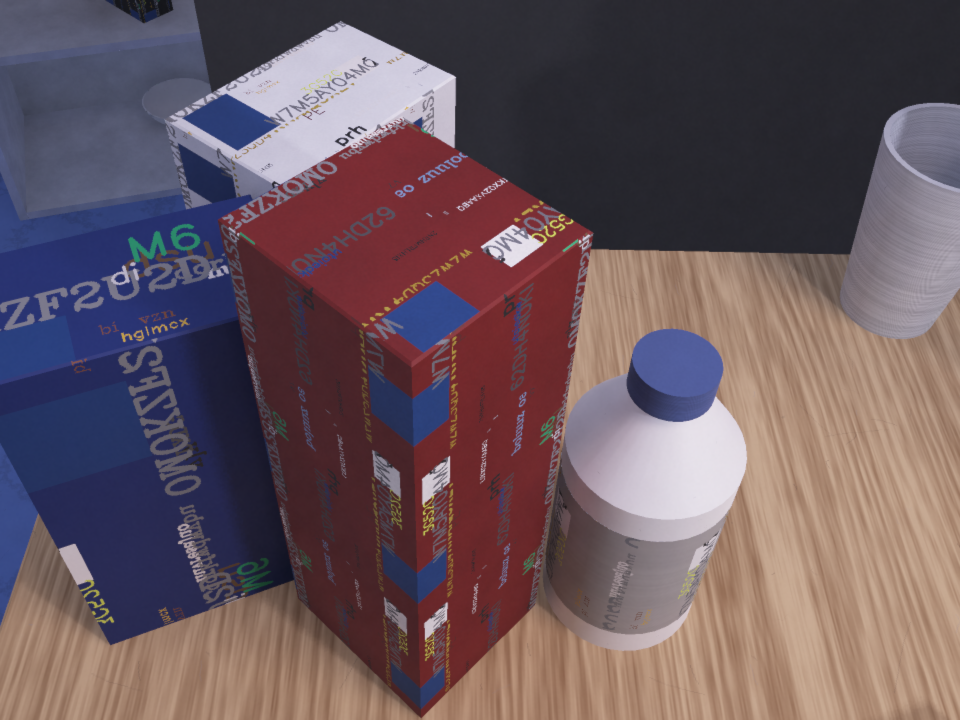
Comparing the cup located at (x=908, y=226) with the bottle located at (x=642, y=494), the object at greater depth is the cup.
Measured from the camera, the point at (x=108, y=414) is 31.4 cm away.
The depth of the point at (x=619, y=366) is 51.9 cm.
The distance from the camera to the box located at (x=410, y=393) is 24.2 cm.
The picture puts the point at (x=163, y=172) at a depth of 189.6 cm.
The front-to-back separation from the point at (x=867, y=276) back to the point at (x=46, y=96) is 146.5 cm.
